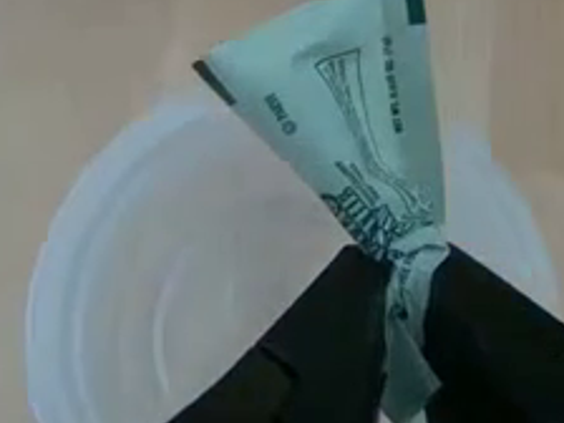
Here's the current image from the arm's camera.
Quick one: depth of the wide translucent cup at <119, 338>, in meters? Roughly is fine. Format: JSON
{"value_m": 0.20}
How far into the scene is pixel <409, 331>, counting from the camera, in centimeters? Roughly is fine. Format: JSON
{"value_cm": 10}
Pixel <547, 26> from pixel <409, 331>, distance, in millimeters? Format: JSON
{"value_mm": 170}
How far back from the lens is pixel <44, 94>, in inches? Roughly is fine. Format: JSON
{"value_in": 9}
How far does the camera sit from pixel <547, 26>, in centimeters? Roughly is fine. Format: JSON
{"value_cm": 24}
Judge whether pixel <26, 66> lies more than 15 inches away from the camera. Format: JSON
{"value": false}
